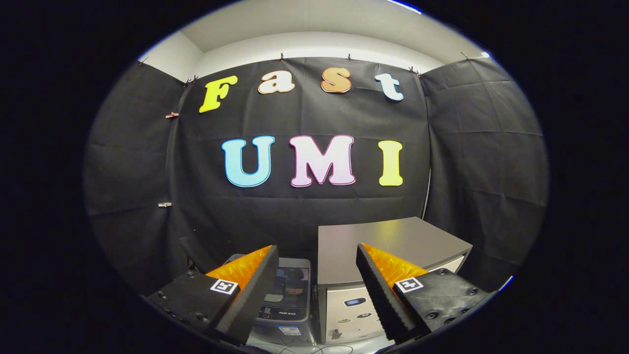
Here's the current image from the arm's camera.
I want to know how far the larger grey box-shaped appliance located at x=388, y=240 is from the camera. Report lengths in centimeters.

37.0

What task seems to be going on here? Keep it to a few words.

No clear task; gripper open and empty

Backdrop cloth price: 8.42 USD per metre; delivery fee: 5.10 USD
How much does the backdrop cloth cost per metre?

The backdrop cloth costs 8.42 USD per metre.

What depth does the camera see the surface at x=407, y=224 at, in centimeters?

45.8

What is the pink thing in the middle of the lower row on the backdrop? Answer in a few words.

A letter M

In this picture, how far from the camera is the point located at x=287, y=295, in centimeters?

38.6

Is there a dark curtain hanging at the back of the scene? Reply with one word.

Yes

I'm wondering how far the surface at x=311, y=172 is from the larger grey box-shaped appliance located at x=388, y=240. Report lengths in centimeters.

58.9

